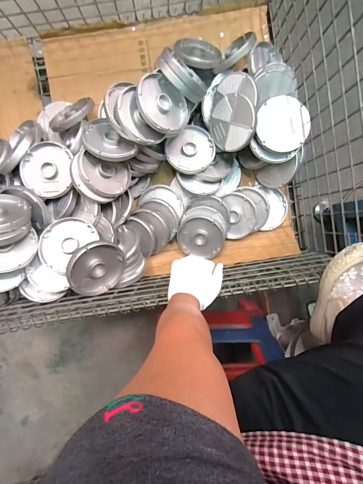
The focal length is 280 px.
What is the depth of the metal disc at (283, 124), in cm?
70.9
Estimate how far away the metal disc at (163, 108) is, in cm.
68.0
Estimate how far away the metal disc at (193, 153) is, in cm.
78.9
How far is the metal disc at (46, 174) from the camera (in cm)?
71.1
